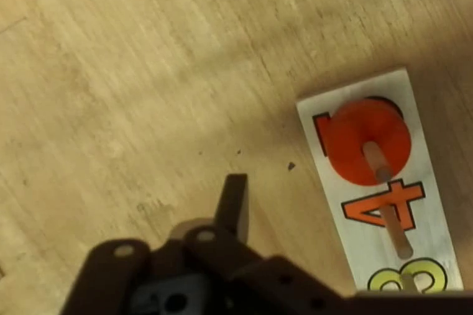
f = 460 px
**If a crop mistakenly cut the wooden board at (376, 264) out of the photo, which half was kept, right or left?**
left

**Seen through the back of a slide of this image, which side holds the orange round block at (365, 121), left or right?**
left

